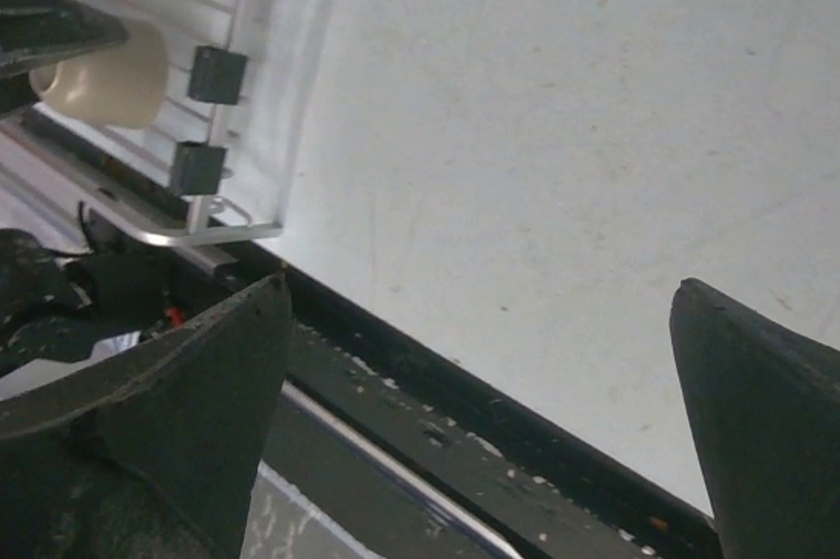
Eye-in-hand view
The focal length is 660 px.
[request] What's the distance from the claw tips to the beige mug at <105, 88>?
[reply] 0.316 m
